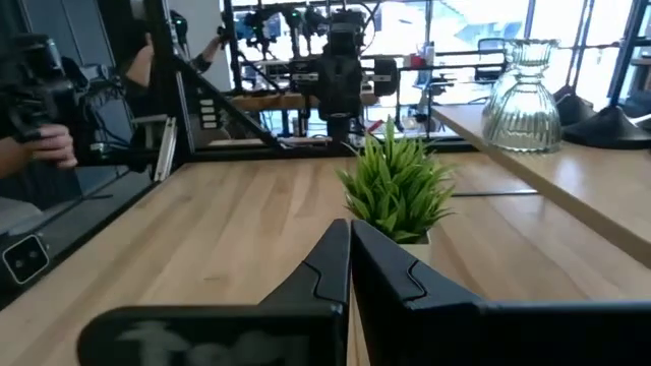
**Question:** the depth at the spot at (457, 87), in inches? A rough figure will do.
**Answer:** Looks like 170 in.

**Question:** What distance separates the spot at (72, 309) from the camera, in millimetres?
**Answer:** 336 mm.

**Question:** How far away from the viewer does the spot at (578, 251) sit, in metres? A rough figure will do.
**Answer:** About 0.39 m from the camera.

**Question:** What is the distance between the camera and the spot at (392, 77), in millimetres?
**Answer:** Its depth is about 588 mm.

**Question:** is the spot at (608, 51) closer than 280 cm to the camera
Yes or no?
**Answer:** No

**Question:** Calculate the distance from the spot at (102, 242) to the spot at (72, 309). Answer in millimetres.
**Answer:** 140 mm

